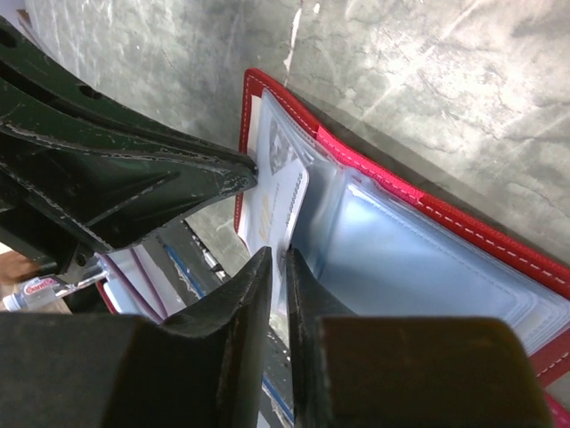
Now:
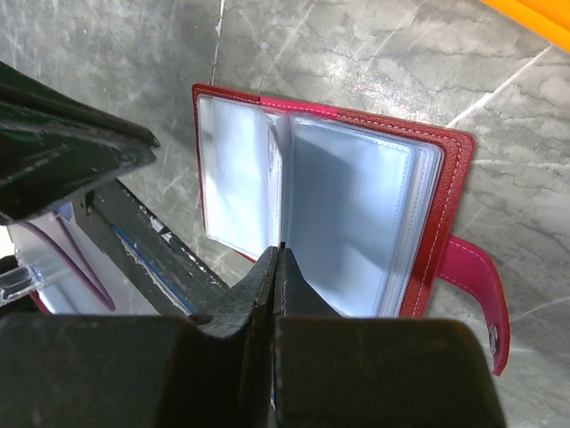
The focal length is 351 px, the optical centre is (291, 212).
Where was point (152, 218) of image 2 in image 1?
[205, 252]
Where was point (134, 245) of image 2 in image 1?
[186, 270]
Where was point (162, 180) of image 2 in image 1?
[216, 217]
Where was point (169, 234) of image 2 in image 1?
[223, 273]
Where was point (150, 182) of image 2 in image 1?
[204, 215]
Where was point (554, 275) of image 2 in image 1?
out of view
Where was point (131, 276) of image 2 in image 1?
[183, 298]
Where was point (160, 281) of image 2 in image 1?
hidden
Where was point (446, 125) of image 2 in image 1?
out of view
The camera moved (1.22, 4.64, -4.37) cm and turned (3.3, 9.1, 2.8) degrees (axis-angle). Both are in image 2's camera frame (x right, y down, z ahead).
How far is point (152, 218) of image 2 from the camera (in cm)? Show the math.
Match in image 1: (205, 252)
Lens distortion: small
With the camera's turn undone = (205, 252) rotated by (-3.3, -9.1, -2.8) degrees = (145, 281)
Parallax in y = 281 - 218 = 63 px
Pixels from centre = 281 - 212 = 69 px
Depth = (focal length * move down - pixels from centre * move ahead) / parallax = (351 * 4.64 - 69 * (-4.37)) / 63 = (1628.64 - (-301.53)) / 63 = 1930.17 / 63 = 30.6 cm
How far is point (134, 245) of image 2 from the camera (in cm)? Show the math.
Match in image 1: (186, 270)
Lens distortion: small
With the camera's turn undone = (186, 270) rotated by (-3.3, -9.1, -2.8) degrees = (124, 302)
Parallax in y = 302 - 245 = 57 px
Pixels from centre = 302 - 212 = 90 px
Depth = (focal length * move down - pixels from centre * move ahead) / parallax = (351 * 4.64 - 90 * (-4.37)) / 57 = (1628.64 - (-393.3)) / 57 = 2021.94 / 57 = 35.5 cm
